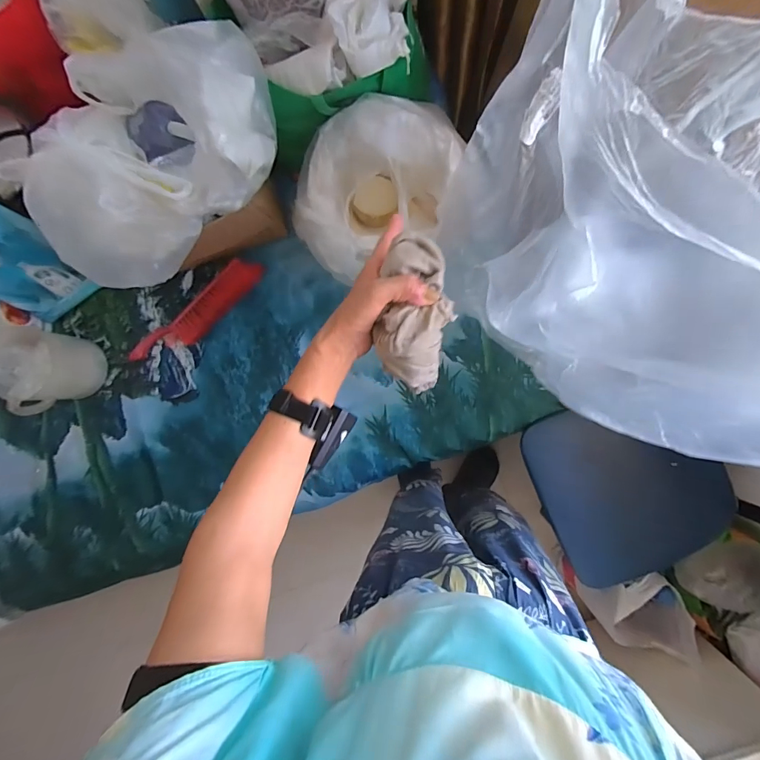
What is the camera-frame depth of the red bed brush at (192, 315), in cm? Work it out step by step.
Edges: (140, 360), (251, 262)
Real size parallel to the image plane ≈ 37.1 cm
Size in pixels = √((251 - 140)² + (360 - 262)²) = 148 px
Focal length ≈ 400 px
Depth = focal length × real size / size in pixels = 400 × 37.1 / 148 = 100.3 cm
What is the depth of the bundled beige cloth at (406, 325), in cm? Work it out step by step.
Edges: (428, 238), (408, 388)
Real size parallel to the image plane ≈ 15.7 cm
Size in pixels = √((428 - 408)² + (388 - 238)²) = 151 px
Depth = focal length × real size / size in pixels = 400 × 15.7 / 151 = 41.6 cm
